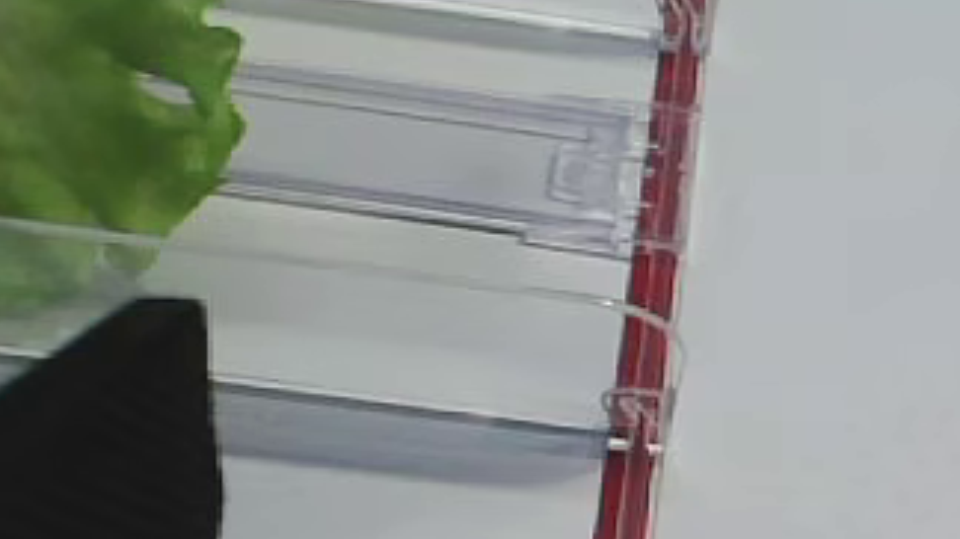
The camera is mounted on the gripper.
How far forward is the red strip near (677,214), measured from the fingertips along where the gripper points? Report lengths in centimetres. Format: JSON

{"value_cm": 19.2}

